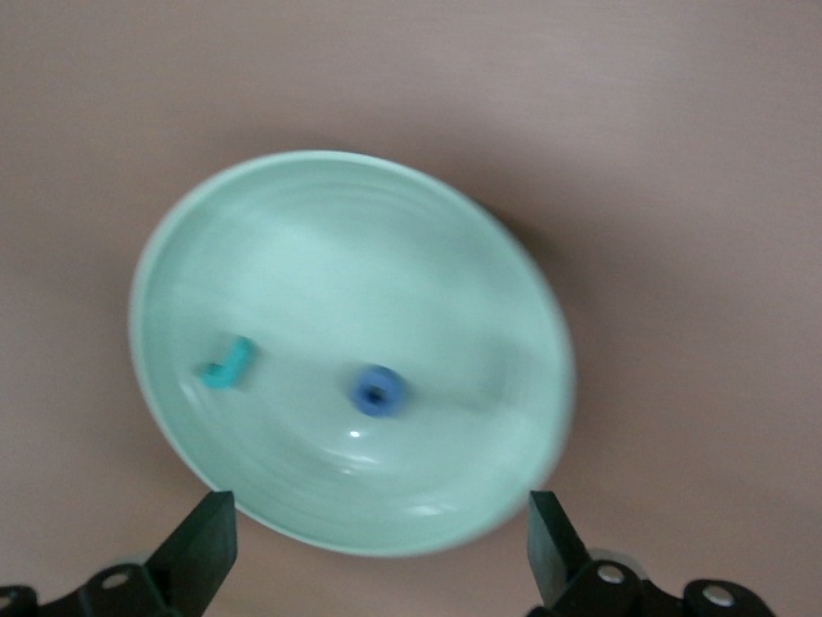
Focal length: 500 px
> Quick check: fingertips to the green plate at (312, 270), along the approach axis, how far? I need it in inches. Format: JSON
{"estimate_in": 2.6}
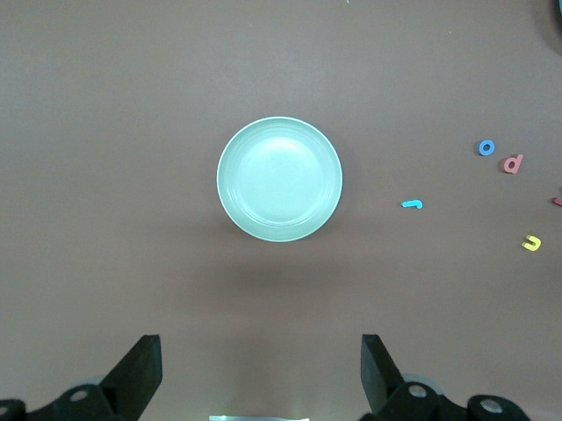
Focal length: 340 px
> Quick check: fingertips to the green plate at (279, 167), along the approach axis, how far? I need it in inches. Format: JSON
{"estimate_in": 15.6}
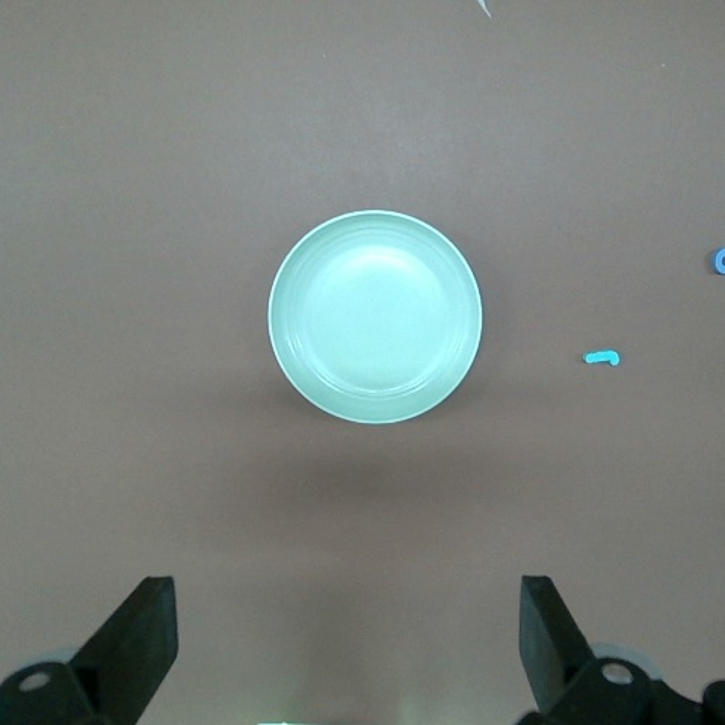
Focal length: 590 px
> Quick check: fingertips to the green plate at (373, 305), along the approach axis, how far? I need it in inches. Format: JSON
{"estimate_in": 15.8}
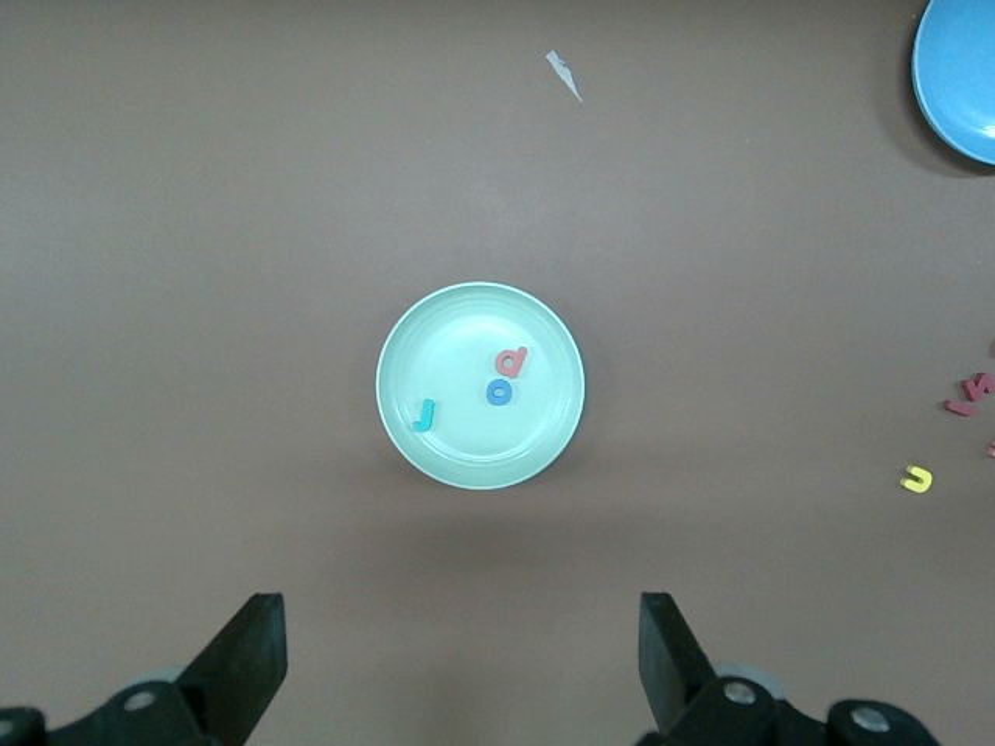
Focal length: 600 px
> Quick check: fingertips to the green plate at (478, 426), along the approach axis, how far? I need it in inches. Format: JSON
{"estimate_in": 16.8}
